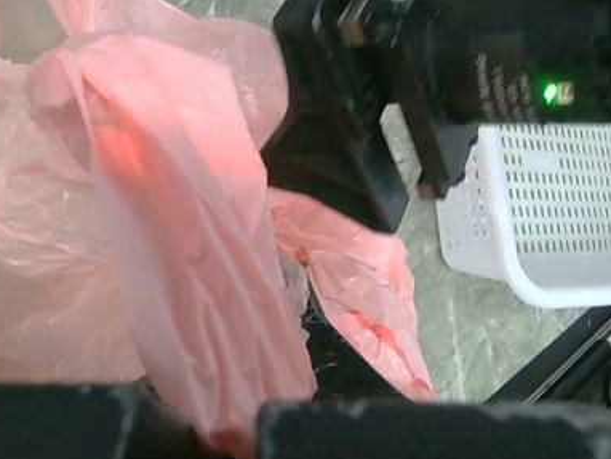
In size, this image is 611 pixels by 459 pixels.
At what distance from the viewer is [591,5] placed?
0.556 ft

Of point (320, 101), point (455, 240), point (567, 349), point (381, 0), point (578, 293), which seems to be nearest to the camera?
point (381, 0)

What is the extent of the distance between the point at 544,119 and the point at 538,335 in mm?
392

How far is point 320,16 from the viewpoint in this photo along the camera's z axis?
0.573 feet

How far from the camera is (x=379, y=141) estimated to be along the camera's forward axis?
0.219 metres

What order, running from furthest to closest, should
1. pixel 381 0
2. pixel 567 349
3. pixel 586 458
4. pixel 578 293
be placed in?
pixel 567 349 → pixel 578 293 → pixel 381 0 → pixel 586 458

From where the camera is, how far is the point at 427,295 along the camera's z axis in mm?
492

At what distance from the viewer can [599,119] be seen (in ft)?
0.619

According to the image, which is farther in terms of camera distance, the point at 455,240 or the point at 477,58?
the point at 455,240

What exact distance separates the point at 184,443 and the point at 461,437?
0.066 ft

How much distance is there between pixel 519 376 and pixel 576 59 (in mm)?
403

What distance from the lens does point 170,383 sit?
7.8 cm

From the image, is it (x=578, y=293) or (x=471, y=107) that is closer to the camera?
(x=471, y=107)

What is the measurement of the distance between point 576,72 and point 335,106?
0.072 metres

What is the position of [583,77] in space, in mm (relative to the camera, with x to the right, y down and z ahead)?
(81, -44, 179)

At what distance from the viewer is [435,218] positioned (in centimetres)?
50.9

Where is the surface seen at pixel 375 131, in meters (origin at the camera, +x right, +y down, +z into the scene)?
(0.024, -0.034, 0.214)

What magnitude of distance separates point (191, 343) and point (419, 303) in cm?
42.3

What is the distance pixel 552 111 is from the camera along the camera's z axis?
191mm

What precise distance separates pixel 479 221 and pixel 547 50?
0.879ft

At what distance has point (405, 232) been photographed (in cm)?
49.1

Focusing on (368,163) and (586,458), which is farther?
(368,163)

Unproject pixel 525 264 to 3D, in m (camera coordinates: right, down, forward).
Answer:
(0.189, 0.030, 0.538)
